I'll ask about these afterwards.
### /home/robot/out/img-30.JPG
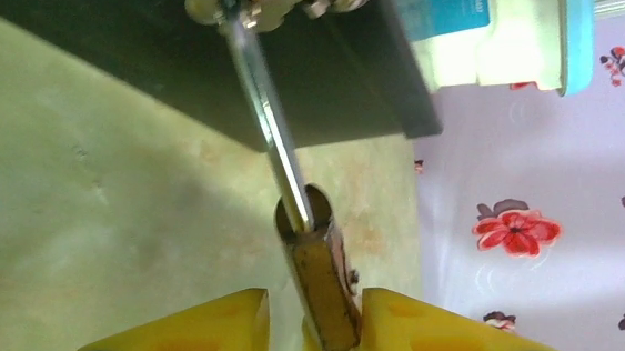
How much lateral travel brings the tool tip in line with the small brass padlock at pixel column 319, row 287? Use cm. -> Roughly 0.1 centimetres right for the small brass padlock at pixel column 319, row 287.
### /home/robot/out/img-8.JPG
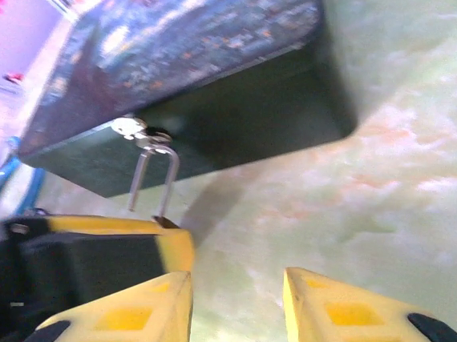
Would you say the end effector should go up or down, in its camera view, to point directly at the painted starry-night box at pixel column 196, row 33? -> It's up.
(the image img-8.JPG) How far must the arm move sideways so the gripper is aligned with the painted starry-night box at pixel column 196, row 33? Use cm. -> 2.2 centimetres left, more or less.
